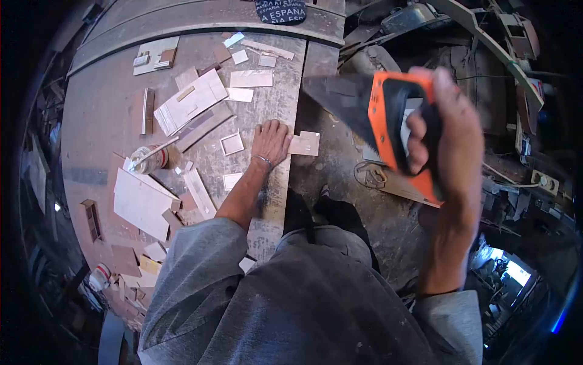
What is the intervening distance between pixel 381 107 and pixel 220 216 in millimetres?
317

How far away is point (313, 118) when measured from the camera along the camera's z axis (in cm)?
134.9

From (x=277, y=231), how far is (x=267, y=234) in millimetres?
39

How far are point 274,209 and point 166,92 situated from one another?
1.754ft

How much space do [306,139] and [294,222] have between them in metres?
1.037

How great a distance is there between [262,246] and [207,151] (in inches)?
14.60

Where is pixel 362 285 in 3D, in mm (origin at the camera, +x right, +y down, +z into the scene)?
(97, 155, 260)

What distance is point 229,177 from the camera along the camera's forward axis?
52.9 centimetres

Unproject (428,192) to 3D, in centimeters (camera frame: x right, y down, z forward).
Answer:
(12.3, 0.4, 15.2)

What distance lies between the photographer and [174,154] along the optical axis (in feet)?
1.574

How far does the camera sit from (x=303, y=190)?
1422 mm

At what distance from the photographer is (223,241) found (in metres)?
0.261

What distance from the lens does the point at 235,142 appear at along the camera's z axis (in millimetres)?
510

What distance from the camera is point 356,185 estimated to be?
1.508 metres

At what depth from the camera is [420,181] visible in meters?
0.159

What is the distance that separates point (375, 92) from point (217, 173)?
48.7 cm

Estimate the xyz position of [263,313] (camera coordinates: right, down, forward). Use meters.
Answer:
(-0.043, 0.136, 0.169)

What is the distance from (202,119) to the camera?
46.1cm
